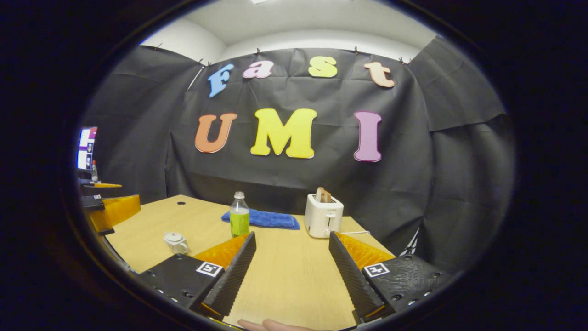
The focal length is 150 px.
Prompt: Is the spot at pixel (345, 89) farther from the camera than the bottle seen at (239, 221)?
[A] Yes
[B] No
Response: A

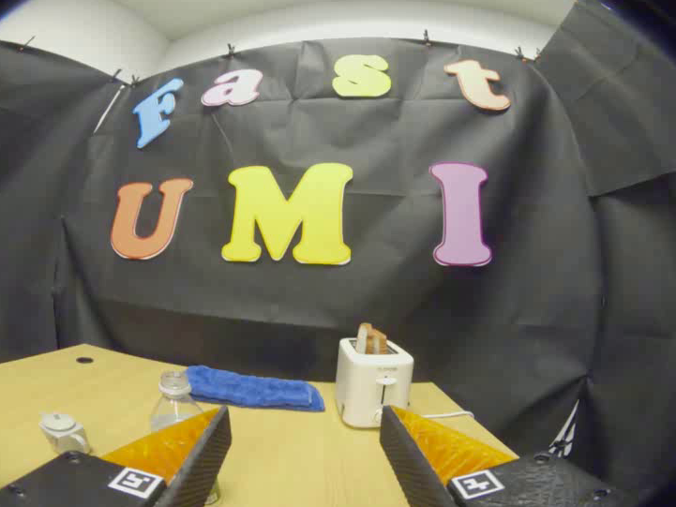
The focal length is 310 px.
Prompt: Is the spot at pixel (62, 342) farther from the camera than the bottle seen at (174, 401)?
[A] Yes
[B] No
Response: A

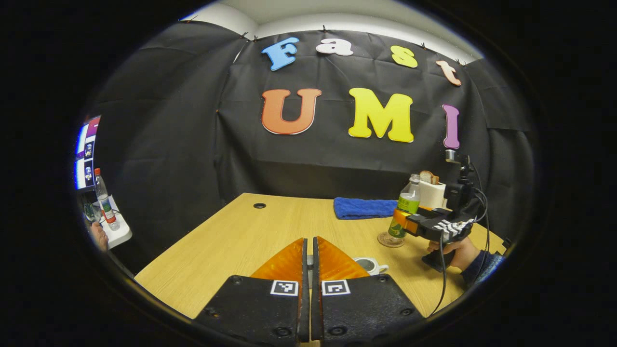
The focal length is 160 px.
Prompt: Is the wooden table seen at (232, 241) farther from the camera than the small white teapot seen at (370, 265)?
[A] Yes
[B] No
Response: A

